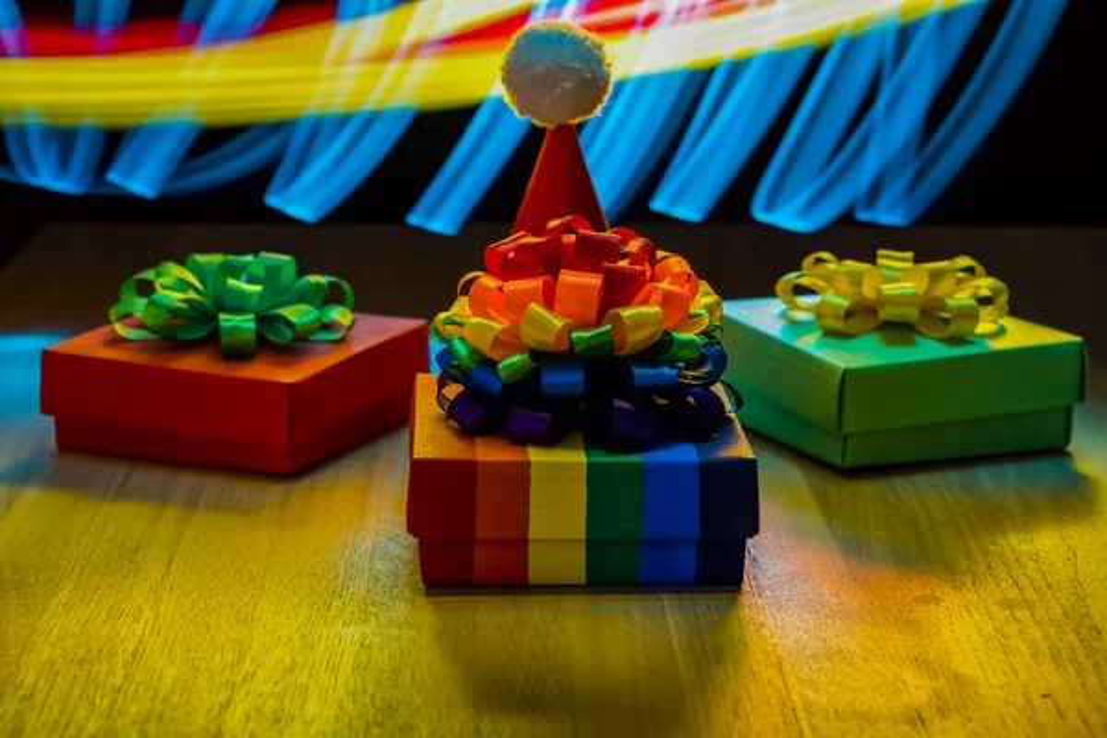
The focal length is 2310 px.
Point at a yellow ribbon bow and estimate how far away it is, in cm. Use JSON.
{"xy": [897, 294], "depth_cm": 109.9}
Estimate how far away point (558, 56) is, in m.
1.070
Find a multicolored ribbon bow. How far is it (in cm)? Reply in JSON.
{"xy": [583, 342], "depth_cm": 94.9}
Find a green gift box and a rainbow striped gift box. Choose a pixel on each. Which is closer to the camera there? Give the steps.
Green gift box: pixel (901, 388), depth ≈ 106.5 cm
Rainbow striped gift box: pixel (574, 508), depth ≈ 93.5 cm
Compare the depths: 93.5 < 106.5
Answer: rainbow striped gift box
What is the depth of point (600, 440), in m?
0.951
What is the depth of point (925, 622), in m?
0.926
